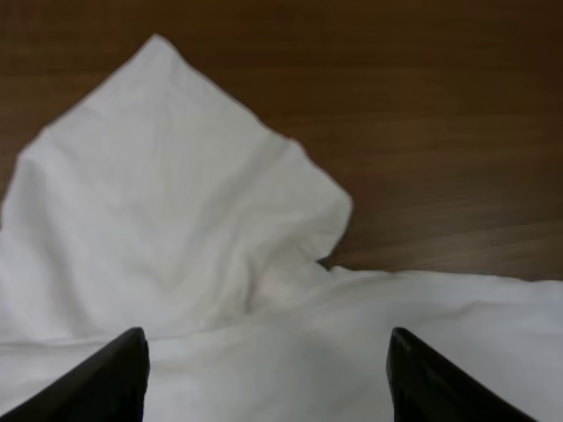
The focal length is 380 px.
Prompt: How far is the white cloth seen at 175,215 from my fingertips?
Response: About 15.4 cm

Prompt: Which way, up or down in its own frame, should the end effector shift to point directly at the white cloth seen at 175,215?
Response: Down

